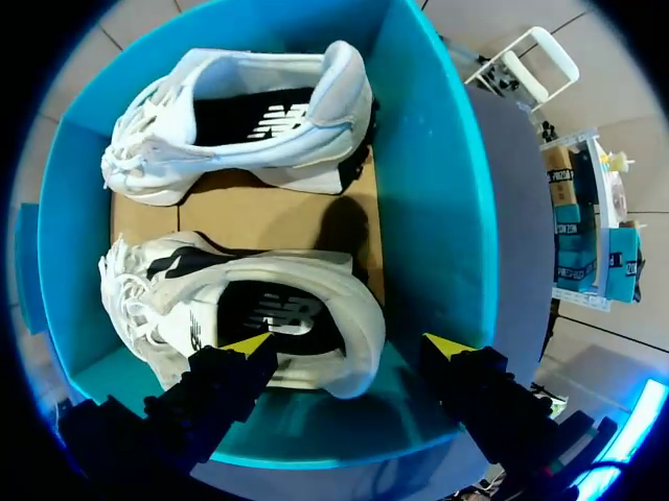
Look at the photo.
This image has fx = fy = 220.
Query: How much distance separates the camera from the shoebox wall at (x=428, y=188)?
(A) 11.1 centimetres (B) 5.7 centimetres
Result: (A) 11.1 centimetres
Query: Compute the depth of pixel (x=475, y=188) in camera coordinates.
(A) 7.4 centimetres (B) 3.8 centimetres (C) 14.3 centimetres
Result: (A) 7.4 centimetres
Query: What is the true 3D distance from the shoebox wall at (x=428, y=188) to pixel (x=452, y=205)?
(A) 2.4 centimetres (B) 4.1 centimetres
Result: (A) 2.4 centimetres
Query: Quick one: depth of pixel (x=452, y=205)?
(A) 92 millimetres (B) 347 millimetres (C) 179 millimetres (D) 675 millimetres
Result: (A) 92 millimetres
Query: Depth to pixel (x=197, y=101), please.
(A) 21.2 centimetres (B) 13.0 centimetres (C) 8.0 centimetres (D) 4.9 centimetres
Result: (B) 13.0 centimetres
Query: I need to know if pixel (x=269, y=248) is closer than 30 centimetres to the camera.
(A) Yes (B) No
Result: (A) Yes
